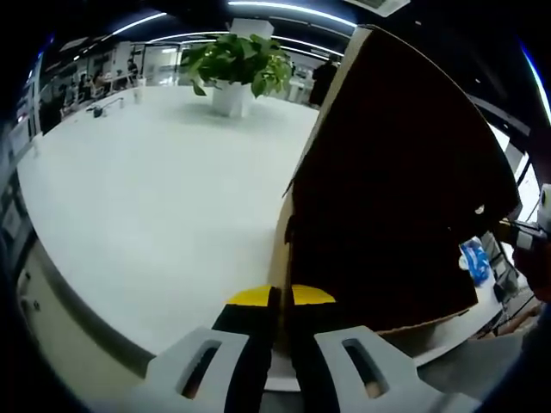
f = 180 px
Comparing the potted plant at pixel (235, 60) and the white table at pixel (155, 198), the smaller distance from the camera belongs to the white table.
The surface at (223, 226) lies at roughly 0.23 metres from the camera.
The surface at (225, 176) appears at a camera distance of 0.31 metres.
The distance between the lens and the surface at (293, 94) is 2.90 metres.
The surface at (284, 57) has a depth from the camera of 0.47 metres.
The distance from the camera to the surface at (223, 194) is 0.27 metres.
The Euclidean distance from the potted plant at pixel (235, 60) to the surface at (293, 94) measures 3.04 metres.
